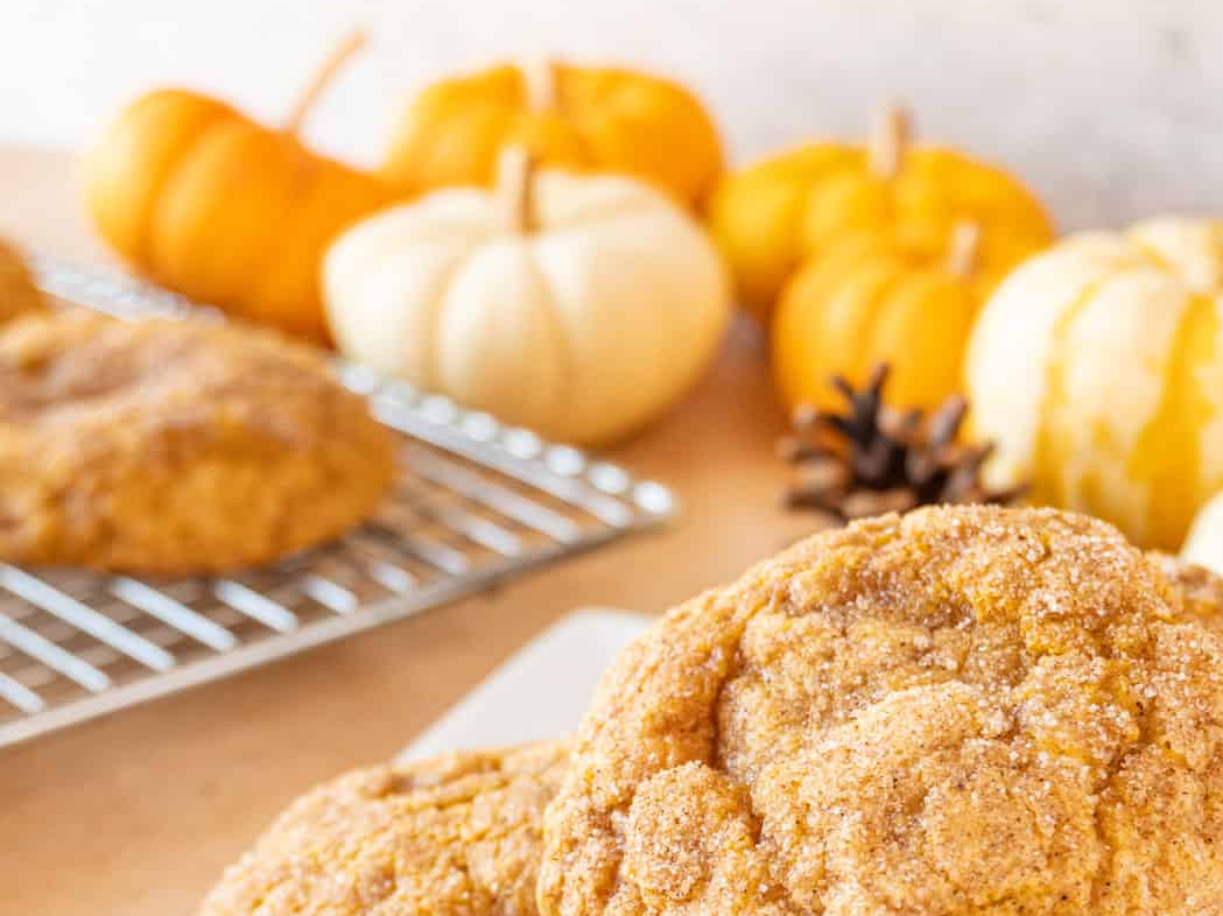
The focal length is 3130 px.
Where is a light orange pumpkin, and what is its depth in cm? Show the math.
Pixel: (556, 128)
Edge pixels: (396, 125), (716, 133)
Size in pixels = √((716 - 396)² + (133 - 125)²) = 320 px
True size ≈ 6.9 cm
Depth = focal length × true size / size in pixels = 3130 × 6.9 / 320 = 67.5 cm
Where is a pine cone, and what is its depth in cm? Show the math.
Pixel: (884, 456)
Edge pixels: (779, 448), (1023, 492)
Size in pixels = √((1023 - 779)² + (492 - 448)²) = 248 px
True size ≈ 4.4 cm
Depth = focal length × true size / size in pixels = 3130 × 4.4 / 248 = 55.5 cm
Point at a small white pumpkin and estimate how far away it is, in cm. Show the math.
Pixel: (535, 296)
Edge pixels: (322, 280), (724, 314)
Size in pixels = √((724 - 322)² + (314 - 280)²) = 403 px
True size ≈ 7.9 cm
Depth = focal length × true size / size in pixels = 3130 × 7.9 / 403 = 61.4 cm
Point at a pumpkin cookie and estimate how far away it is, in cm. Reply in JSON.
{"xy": [911, 804], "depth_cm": 36.7}
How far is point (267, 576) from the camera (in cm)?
54.4
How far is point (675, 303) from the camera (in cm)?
61.6
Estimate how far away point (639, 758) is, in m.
0.382
